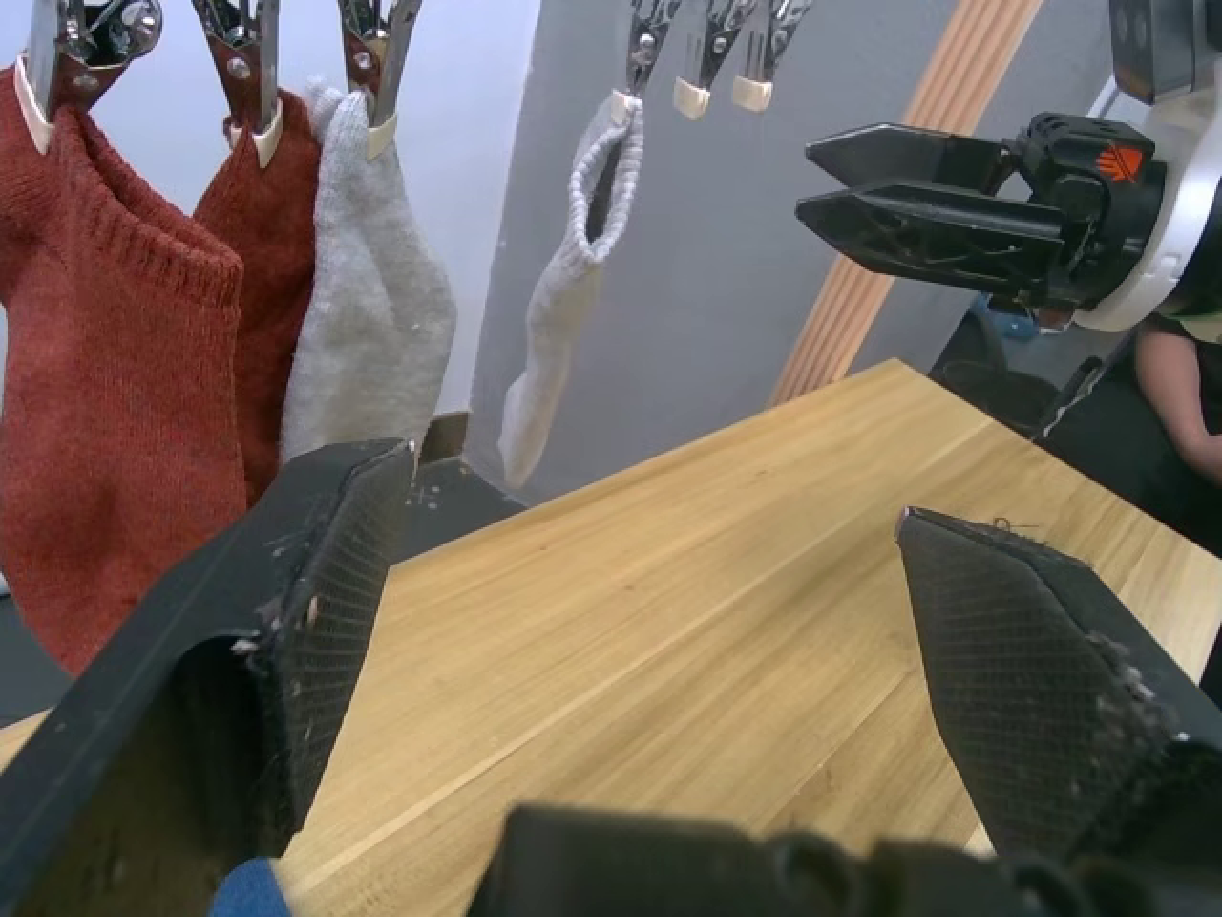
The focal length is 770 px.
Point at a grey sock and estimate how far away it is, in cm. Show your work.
Pixel: (566, 295)
Edges: (538, 282), (595, 299)
Apparent size = sqrt((595 - 538)**2 + (299 - 282)**2) = 59 px
Real size ~ 2.3 cm
Distance from the camera = focal length * real size / apparent size = 770 * 2.3 / 59 = 30.0 cm
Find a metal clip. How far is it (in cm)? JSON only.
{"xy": [770, 42], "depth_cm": 24.2}
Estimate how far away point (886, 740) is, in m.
0.326
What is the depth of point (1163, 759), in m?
0.062
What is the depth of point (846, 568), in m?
0.409
